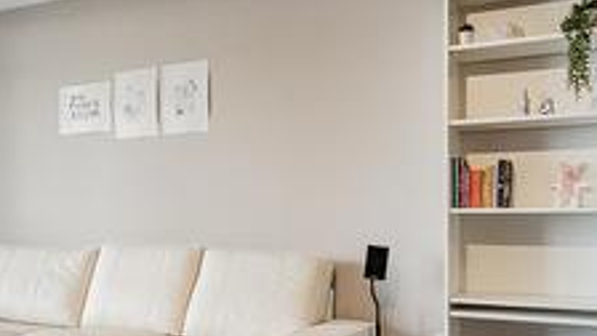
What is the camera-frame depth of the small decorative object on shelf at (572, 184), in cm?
288.5
